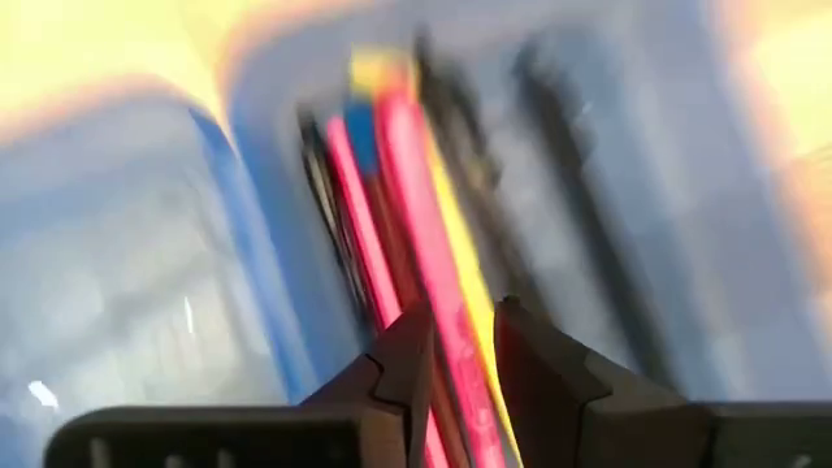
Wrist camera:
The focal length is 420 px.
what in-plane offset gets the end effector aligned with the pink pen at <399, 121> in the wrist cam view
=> 1.6 cm left; 4.5 cm up.
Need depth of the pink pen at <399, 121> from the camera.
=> 12.2 cm.
